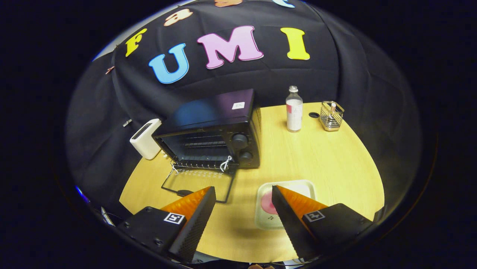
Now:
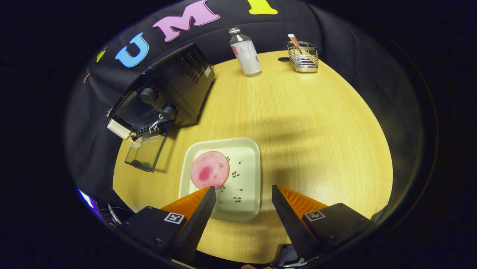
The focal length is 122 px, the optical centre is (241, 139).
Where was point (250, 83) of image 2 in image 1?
[293, 139]
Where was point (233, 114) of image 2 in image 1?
[288, 163]
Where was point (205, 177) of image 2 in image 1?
hidden
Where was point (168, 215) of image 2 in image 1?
on the gripper
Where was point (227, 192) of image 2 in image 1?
hidden
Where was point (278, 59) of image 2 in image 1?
[309, 114]
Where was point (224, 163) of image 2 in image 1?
hidden
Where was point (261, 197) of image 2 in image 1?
hidden
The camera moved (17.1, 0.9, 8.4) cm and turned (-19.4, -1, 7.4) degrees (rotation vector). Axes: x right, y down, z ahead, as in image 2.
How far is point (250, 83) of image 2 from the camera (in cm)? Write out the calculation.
In image 1: (293, 139)
Lens distortion: too large to triangulate
Depth ≈ 32.0 cm
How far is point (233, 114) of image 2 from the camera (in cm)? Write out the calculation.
In image 1: (288, 163)
Lens distortion: too large to triangulate
Depth ≈ 26.5 cm
